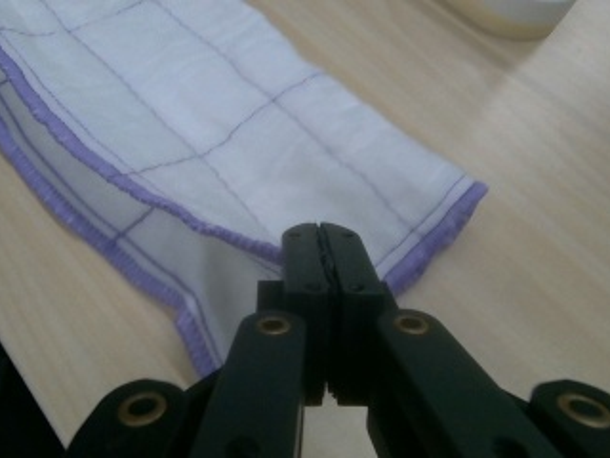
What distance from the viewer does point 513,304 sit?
16.9 cm

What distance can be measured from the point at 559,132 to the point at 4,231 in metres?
0.257

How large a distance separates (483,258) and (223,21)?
174mm

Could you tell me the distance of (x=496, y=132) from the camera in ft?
0.692

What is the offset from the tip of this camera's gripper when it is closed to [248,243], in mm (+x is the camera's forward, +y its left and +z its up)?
(35, 22, 1)

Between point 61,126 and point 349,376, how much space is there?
6.39 inches

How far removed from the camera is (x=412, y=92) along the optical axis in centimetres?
21.5

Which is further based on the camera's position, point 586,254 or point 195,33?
point 195,33

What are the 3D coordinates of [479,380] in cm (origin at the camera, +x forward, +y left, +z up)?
(5.8, -2.4, -2.1)

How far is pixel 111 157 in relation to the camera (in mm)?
168

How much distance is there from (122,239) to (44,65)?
0.330 feet

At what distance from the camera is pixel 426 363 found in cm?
6.1

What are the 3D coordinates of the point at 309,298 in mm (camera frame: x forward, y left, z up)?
(77, -1, -13)

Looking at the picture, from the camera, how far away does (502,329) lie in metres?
0.163

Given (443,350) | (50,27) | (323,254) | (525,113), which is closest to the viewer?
(443,350)

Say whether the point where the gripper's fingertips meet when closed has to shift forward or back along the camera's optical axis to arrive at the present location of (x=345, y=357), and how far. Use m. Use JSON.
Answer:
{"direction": "back", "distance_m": 0.035}

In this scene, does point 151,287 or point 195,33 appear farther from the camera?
point 195,33

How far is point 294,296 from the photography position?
7.7 centimetres

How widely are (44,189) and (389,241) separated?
141 millimetres

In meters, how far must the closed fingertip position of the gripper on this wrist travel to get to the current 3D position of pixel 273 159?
0.081

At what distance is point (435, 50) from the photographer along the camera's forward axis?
0.233 metres

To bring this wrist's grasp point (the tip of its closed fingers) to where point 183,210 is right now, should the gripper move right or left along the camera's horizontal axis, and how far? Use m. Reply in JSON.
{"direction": "left", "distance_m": 0.049}

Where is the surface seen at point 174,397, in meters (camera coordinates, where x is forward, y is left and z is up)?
(0.055, 0.018, -0.023)

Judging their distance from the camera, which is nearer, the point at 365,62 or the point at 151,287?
the point at 151,287

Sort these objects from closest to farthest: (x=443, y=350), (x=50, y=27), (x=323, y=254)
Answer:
(x=443, y=350), (x=323, y=254), (x=50, y=27)

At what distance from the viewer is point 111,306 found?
0.472 feet

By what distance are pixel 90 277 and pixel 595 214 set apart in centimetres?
21.8
